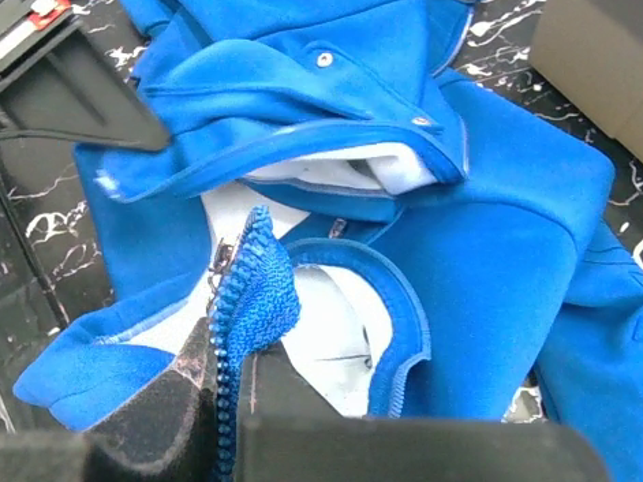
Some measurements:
I want to know how far the surface at (513, 149) is from the camera. Report lengths in cm. Return JSON.
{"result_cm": 45.0}

Can you tell how far the surface at (552, 62) is from the camera in cm? Return JSON.
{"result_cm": 51.2}

depth check: the surface at (197, 408) beyond the surface at (419, 232)? Return JSON.
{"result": false}

